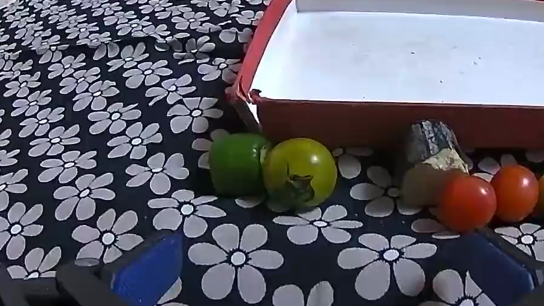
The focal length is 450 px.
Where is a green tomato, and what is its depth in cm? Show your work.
Pixel: (297, 169)
Opposite edges: (262, 172), (336, 172)
Span in the image = 336 − 262 = 74 px
Actual span ≈ 3.4 cm
Depth = focal length × actual span ÷ span in the image = 450 × 3.4 ÷ 74 = 20.7 cm
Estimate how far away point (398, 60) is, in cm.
32.3
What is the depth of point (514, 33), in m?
0.361
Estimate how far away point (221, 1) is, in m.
0.440
